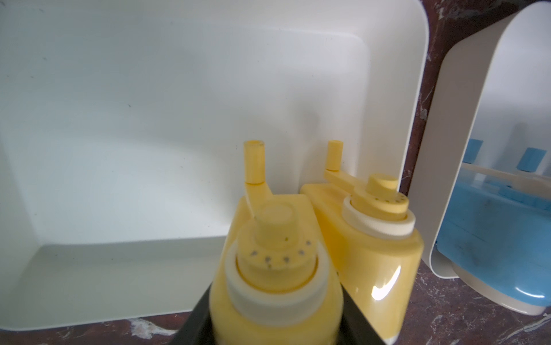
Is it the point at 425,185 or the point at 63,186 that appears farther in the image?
the point at 425,185

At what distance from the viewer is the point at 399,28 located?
11.5 centimetres

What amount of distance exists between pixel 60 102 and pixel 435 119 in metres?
0.271

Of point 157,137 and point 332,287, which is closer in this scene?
point 332,287

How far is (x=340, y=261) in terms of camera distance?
97 mm

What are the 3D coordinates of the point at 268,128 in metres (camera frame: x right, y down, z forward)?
(-0.005, -0.031, 0.148)

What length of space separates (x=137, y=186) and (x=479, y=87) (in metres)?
0.244

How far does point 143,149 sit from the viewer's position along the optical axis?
13.9cm

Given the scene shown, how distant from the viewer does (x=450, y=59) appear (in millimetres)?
146

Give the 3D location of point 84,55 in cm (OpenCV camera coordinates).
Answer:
(-11.8, -6.8, 11.9)

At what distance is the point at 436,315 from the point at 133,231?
0.352 metres

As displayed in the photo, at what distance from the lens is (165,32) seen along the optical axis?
0.122 m

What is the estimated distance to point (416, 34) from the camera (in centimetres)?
11.0

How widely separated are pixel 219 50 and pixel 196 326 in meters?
0.140

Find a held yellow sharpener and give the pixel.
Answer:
[274, 269]

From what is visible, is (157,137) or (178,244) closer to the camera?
(157,137)

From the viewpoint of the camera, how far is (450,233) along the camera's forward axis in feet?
0.500

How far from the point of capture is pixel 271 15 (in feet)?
0.395
